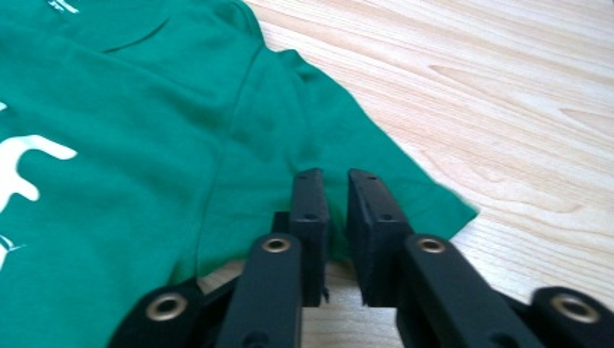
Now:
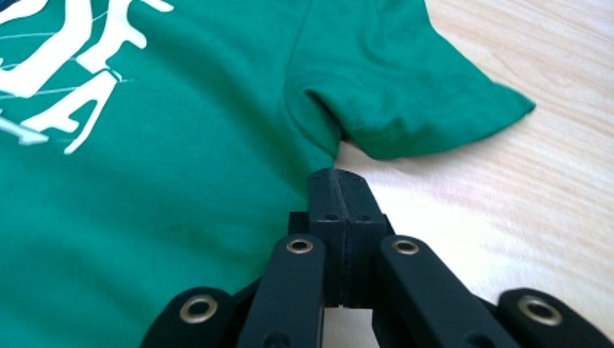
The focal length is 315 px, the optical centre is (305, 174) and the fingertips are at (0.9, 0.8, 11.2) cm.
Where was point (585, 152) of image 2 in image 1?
[523, 265]
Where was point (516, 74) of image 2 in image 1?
[446, 174]
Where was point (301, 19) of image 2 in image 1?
[222, 147]
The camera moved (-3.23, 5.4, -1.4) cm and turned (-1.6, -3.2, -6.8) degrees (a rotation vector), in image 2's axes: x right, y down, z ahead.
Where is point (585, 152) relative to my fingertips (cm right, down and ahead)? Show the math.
Match in image 1: (523, 265)
Lens distortion: small
Without the rotation = (523, 265) rotated by (1.6, 3.2, 6.8) degrees = (535, 286)
Disparity in y = 286 − 152 = 134 px
Pixels from centre = 286 − 174 = 112 px
Depth = (focal length × move down − pixels from centre × move ahead) / disparity = (315 × 5.4 − 112 × (-1.4)) / 134 = (1701 − (-156.8)) / 134 = 1857.8 / 134 = 13.9 cm
Right of the camera = (x − centre x) × depth / focal length = (585 − 305) × 13.9 / 315 = 12.4 cm
Down from the camera = (y − centre y) × depth / focal length = (152 − 174) × 13.9 / 315 = -1.0 cm
From the fingertips = (right, down, depth) − fingertips = (12.4, -1.0, 13.9) − (0.9, 0.8, 11.2) = (11.5, -1.8, 2.7) cm
Is that point where the fingertips would close? no
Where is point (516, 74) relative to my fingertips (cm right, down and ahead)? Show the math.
Match in image 1: (446, 174)
Lens distortion: small
Without the rotation = (446, 174) rotated by (1.6, 3.2, 6.8) degrees = (467, 183)
Disparity in y = 183 − 74 = 109 px
Pixels from centre = 183 − 174 = 9 px
Depth = (focal length × move down − pixels from centre × move ahead) / disparity = (315 × 5.4 − 9 × (-1.4)) / 109 = (1701 − (-12.6)) / 109 = 1713.6 / 109 = 15.7 cm
Right of the camera = (x − centre x) × depth / focal length = (516 − 305) × 15.7 / 315 = 10.5 cm
Down from the camera = (y − centre y) × depth / focal length = (74 − 174) × 15.7 / 315 = -5.0 cm
From the fingertips = (right, down, depth) − fingertips = (10.5, -5.0, 15.7) − (0.9, 0.8, 11.2) = (9.6, -5.8, 4.5) cm
Is that point where the fingertips would close? no
